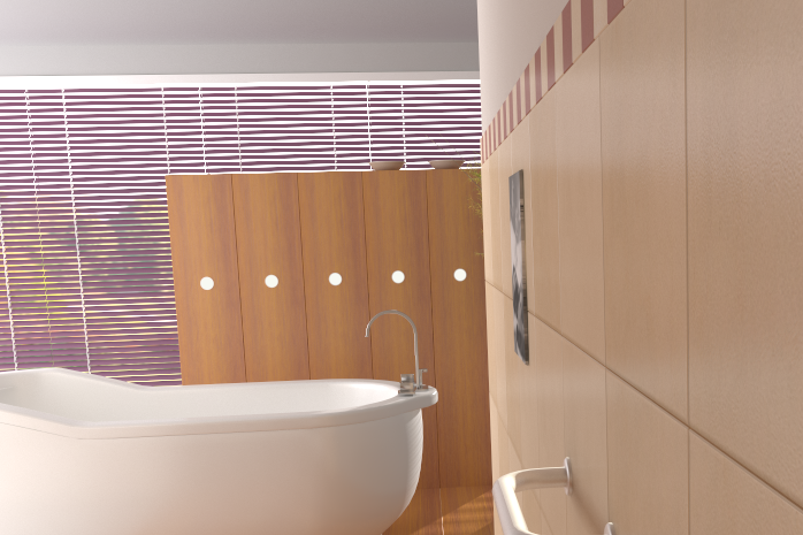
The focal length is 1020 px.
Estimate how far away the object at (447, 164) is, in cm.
469.0
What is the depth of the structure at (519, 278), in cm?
153.8
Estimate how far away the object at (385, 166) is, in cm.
465.9
